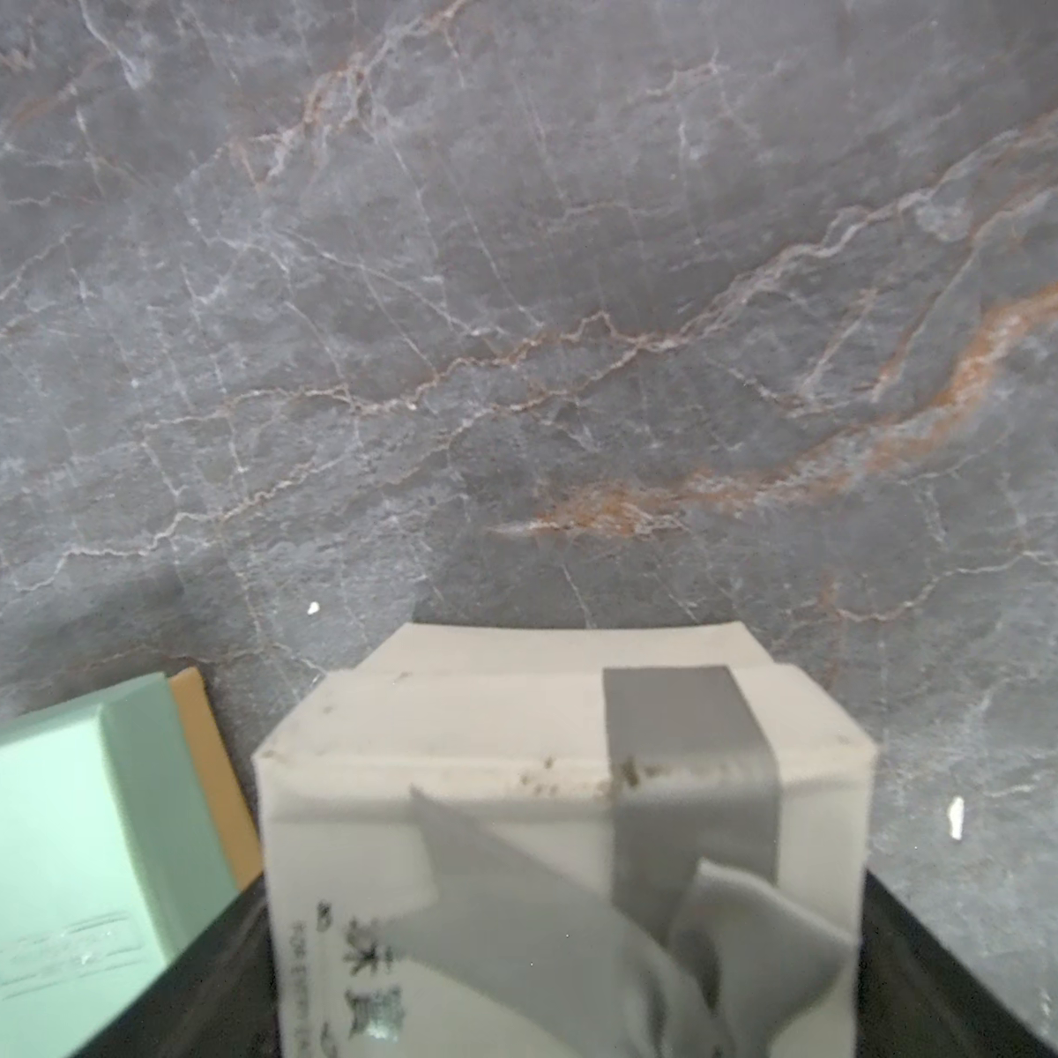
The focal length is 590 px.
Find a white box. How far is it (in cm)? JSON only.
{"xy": [562, 761], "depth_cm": 6.8}
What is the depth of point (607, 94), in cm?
11.3
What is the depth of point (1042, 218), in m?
0.110
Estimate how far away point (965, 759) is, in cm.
12.4
